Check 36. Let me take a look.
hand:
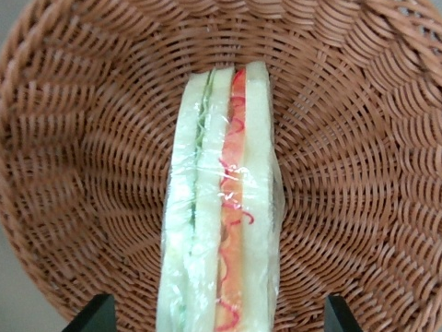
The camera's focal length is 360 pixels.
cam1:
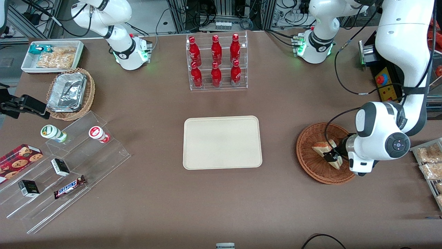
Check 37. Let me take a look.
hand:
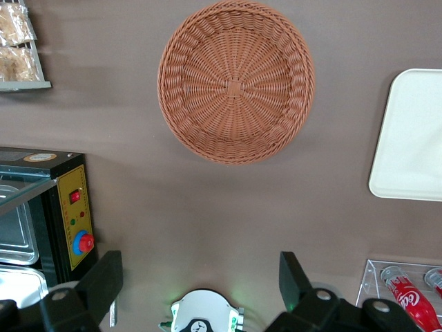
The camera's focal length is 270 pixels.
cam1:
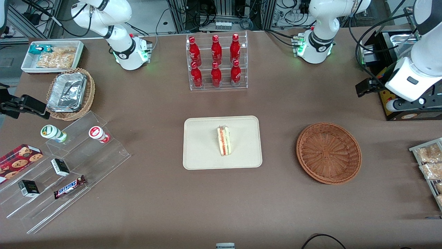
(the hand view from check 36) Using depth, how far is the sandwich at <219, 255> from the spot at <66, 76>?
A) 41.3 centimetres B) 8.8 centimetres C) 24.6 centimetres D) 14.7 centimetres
D

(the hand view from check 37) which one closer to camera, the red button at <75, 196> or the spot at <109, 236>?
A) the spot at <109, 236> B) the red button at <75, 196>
B

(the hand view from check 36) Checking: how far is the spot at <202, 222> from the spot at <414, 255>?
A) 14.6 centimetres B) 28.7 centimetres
A

